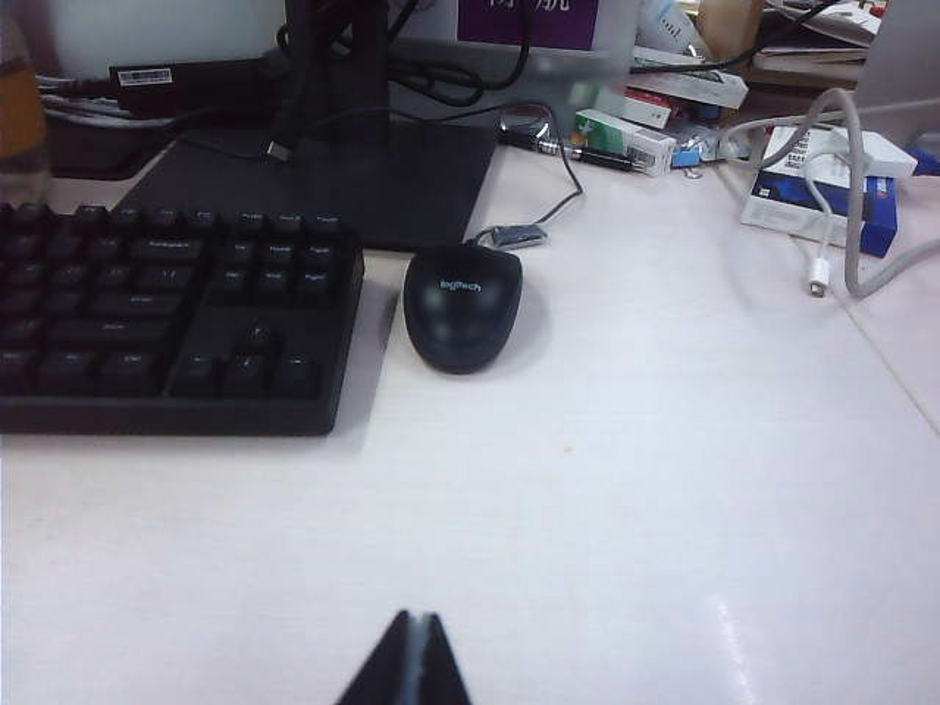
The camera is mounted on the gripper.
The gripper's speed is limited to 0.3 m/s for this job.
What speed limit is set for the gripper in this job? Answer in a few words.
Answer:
0.3 m/s
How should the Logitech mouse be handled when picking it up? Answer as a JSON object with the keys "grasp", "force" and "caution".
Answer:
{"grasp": "across the left and right sides of the body", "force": "gentle", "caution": "avoid pulling or snagging the cable"}
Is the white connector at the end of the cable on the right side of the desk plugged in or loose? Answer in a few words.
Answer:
Loose, not plugged in
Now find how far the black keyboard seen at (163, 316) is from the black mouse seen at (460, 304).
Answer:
They're about 5.3 inches apart.
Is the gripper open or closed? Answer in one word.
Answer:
Closed
